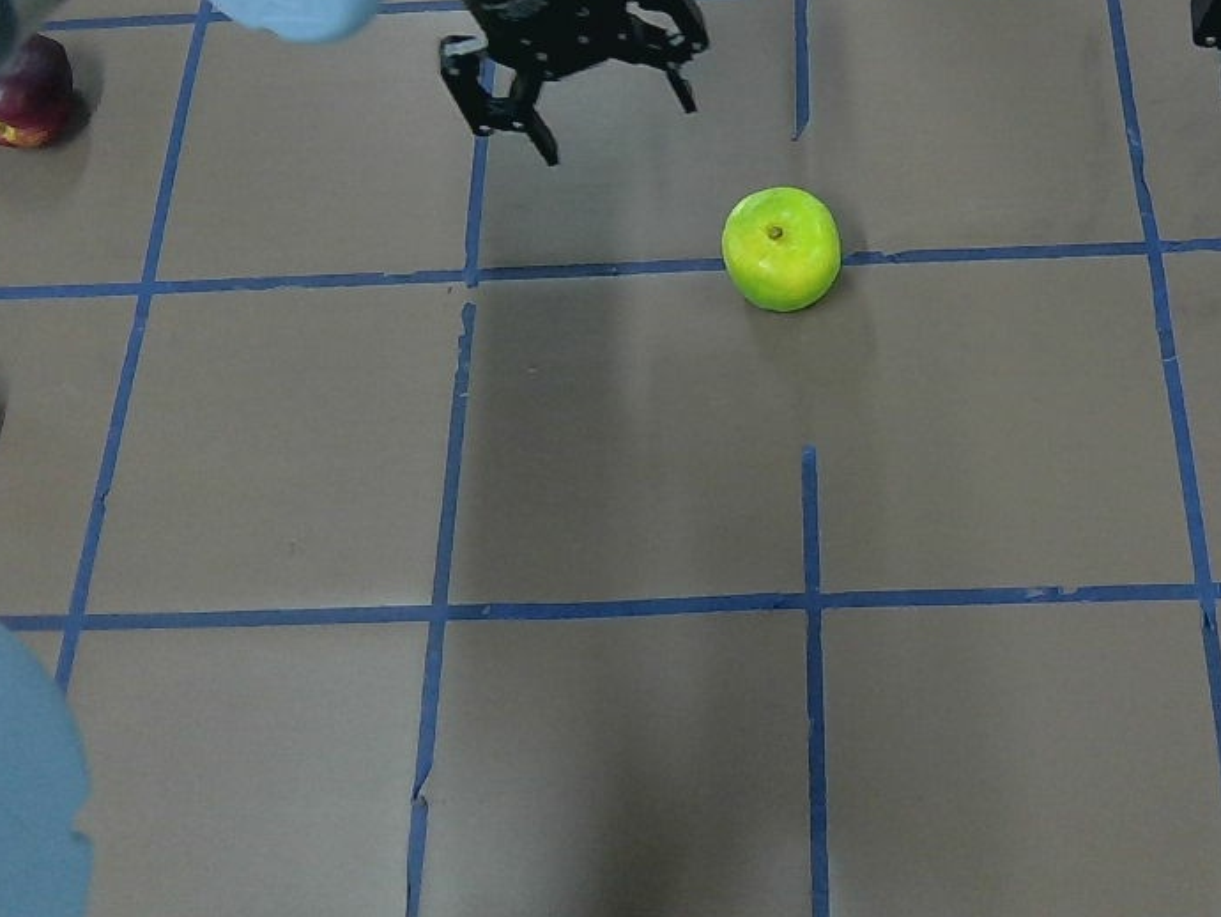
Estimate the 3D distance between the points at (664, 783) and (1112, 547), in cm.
31.5
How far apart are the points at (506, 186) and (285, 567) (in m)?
0.307
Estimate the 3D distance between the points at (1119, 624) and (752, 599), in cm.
23.0
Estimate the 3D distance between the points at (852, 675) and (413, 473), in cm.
32.1
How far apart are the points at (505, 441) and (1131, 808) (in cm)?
45.5
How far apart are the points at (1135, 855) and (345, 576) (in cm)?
51.6
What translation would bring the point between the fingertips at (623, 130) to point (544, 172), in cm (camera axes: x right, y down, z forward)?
-7.9, 1.3, 15.3
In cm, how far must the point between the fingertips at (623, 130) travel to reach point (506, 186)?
18.7
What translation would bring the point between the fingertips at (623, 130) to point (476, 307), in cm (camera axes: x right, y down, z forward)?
-11.8, 11.3, 10.6
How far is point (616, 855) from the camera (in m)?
0.734
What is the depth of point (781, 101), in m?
0.941
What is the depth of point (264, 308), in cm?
89.7
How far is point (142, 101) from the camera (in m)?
0.976
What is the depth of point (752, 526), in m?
0.805
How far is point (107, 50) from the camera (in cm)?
99.5
